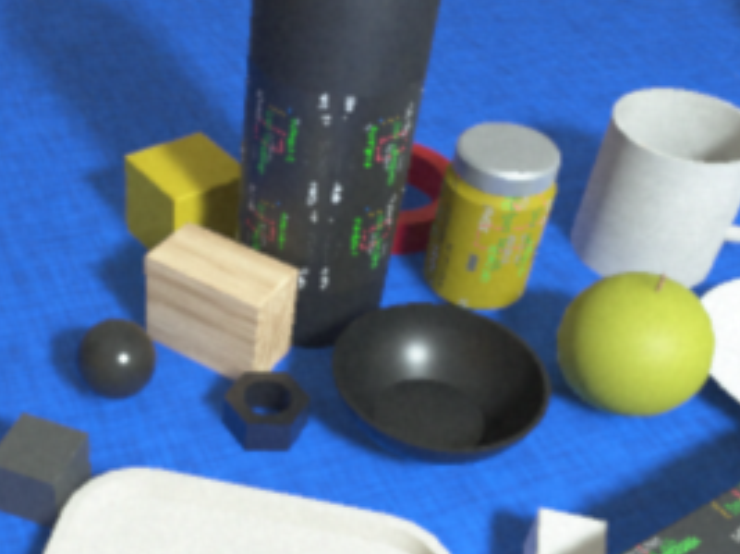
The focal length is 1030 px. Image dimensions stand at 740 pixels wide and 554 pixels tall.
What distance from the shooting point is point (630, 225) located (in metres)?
0.647

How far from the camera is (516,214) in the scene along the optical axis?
58.3cm

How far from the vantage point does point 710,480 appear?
546 mm

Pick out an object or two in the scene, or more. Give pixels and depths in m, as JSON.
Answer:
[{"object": "jar", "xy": [491, 214], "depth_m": 0.583}, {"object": "block", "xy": [220, 303], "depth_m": 0.527}, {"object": "nut", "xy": [270, 397], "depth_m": 0.536}]

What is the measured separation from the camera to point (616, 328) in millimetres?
534

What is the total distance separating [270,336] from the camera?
1.784ft

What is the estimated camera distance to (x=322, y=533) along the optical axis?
0.477 metres

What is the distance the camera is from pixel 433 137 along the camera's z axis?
78.3 centimetres
